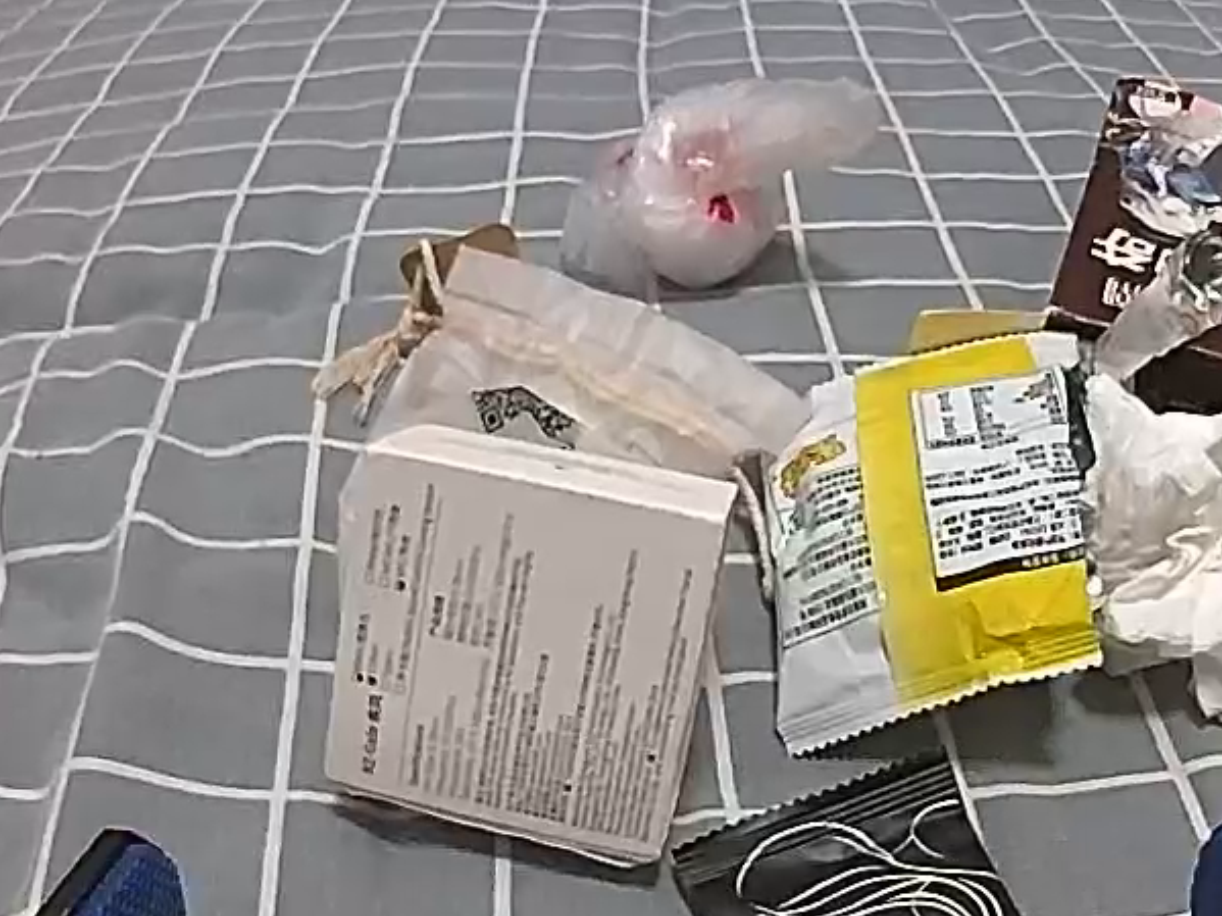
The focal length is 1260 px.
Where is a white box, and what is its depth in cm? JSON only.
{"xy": [529, 602], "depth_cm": 23.1}
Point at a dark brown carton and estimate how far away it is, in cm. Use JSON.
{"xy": [1176, 160], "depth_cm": 36.4}
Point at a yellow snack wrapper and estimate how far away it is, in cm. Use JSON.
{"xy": [925, 492], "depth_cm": 27.9}
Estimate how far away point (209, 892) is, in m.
0.231
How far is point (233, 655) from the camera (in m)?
0.278
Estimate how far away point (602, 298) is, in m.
0.322
